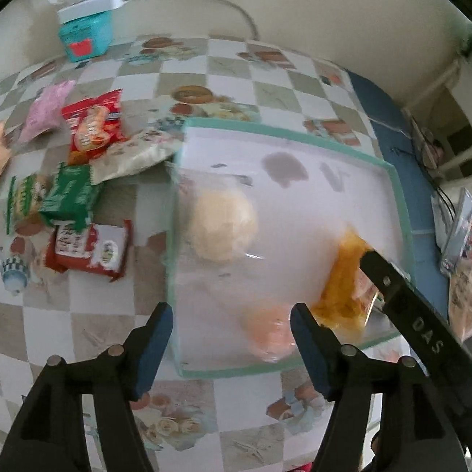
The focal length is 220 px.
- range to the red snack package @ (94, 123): 15.6 cm
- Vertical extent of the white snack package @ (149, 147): 4.0 cm
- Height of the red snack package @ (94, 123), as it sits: 4.2 cm
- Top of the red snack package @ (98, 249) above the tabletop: 2.5 cm
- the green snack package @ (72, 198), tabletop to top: 4.9 cm
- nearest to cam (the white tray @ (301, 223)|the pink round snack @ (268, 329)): the pink round snack
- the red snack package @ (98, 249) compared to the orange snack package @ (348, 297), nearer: the red snack package
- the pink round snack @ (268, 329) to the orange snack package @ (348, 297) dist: 7.8 cm
